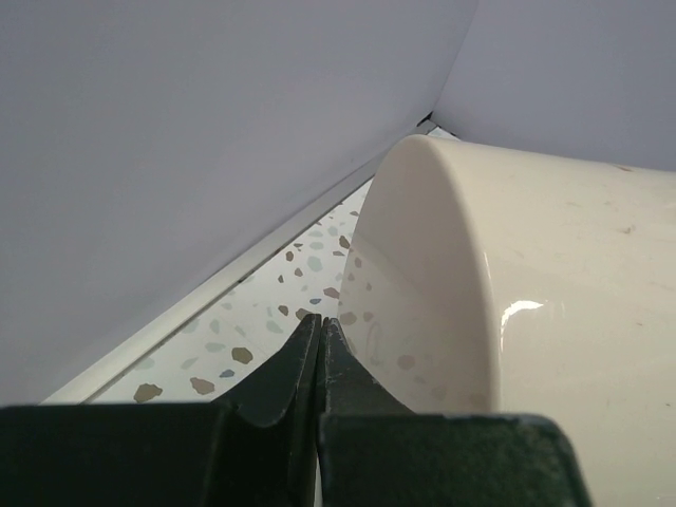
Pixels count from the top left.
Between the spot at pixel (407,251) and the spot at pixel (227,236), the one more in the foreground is the spot at pixel (407,251).
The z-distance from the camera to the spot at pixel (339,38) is 0.370 m.
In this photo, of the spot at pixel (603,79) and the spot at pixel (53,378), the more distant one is the spot at pixel (603,79).
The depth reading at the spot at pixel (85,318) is 0.308 m.
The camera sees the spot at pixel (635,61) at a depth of 0.556 m.
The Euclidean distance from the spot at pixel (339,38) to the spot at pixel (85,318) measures 0.316 m.
